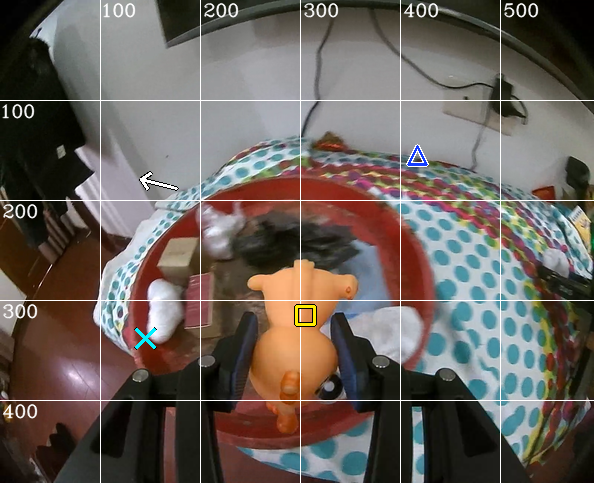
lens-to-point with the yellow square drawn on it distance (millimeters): 101
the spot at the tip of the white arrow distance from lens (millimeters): 726
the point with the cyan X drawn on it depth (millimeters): 193
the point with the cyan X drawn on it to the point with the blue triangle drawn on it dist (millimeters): 555
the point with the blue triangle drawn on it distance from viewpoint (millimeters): 398
